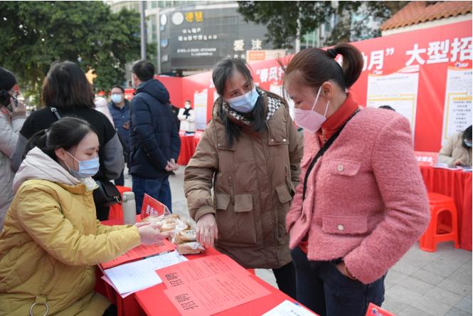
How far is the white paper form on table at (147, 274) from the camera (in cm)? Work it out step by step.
Edges: (111, 284), (187, 259)
True size ≈ 31.9 cm
Size in the image = √((187 - 111)² + (284 - 259)²) = 80 px
Focal length ≈ 330 px
Depth = focal length · true size / size in the image = 330 · 31.9 / 80 = 131.6 cm
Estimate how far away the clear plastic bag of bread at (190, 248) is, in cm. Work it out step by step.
Edges: (176, 249), (204, 248)
True size ≈ 12.8 cm
Size in the image = √((204 - 176)² + (249 - 248)²) = 28 px
Depth = focal length · true size / size in the image = 330 · 12.8 / 28 = 150.9 cm
